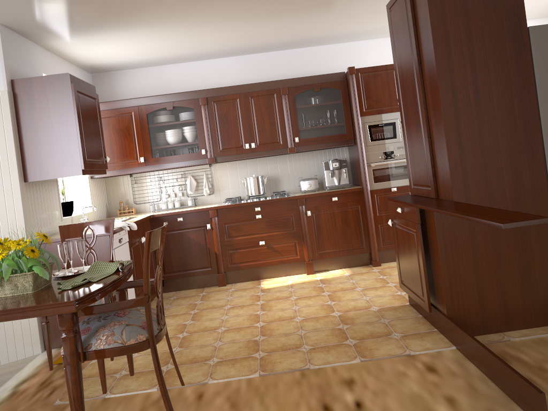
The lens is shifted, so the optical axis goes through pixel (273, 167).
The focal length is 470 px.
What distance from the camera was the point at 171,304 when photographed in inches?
171

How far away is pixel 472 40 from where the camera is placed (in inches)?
109

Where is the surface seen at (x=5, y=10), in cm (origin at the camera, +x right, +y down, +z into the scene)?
(-187, -109, 328)

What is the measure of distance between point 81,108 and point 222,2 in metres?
1.37

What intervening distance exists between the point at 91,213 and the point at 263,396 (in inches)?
122

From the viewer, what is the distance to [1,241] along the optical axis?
76.5 inches

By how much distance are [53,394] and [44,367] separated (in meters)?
0.53

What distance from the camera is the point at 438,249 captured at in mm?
2745

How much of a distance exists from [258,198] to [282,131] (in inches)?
29.5

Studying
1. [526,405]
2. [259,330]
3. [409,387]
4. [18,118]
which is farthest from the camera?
[18,118]

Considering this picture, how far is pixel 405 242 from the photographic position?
10.4 ft

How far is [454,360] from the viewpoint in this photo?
250cm

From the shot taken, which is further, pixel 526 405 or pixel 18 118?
pixel 18 118

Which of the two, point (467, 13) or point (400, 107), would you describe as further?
point (400, 107)

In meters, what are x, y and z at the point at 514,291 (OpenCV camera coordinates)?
(1.40, 0.72, 2.76)

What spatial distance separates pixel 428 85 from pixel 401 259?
1230 millimetres

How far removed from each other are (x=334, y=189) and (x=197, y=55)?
2075mm

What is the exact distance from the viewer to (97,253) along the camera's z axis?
3.54m

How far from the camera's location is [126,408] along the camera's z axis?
7.99 feet

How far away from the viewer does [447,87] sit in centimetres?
275

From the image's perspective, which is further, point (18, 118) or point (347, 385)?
point (18, 118)

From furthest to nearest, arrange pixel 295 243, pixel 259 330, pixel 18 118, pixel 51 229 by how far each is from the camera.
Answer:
pixel 295 243 > pixel 51 229 > pixel 18 118 > pixel 259 330

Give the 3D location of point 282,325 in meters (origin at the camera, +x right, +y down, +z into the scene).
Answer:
(0.06, 1.13, 3.37)
